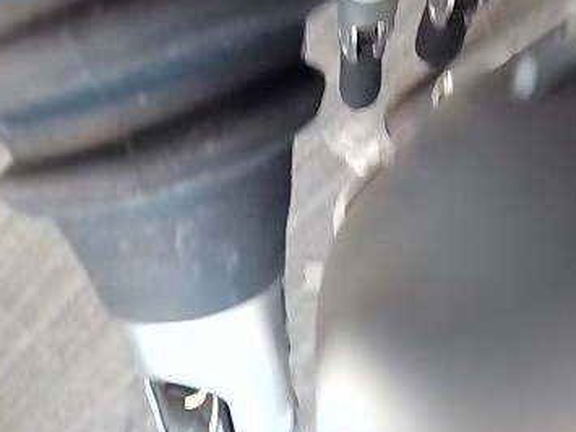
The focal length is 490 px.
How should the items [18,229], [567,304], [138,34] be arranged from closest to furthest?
[138,34]
[567,304]
[18,229]

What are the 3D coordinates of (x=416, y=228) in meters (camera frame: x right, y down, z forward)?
(0.021, 0.002, 0.088)

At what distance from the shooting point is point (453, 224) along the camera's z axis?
84mm

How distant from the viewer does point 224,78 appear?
0.051 meters

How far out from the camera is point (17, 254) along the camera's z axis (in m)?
0.646

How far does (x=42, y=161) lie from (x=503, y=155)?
0.076 metres

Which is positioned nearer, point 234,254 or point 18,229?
point 234,254

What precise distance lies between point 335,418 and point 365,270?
0.085 ft

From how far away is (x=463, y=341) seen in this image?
70 millimetres

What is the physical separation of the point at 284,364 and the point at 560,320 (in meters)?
0.036

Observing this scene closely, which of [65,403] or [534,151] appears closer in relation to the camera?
[534,151]

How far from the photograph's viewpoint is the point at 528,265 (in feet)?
0.242

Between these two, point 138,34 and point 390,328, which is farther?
point 390,328

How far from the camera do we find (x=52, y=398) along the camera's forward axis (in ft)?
2.333

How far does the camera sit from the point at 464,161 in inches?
3.77

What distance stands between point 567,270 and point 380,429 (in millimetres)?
33

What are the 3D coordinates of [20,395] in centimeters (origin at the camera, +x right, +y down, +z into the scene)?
(-43.1, 29.0, 71.9)

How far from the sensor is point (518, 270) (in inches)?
2.90

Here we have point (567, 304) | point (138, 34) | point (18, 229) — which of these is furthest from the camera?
point (18, 229)

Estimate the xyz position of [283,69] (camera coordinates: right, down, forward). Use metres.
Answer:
(-0.001, -0.016, 0.057)

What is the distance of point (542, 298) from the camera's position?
7.0 cm
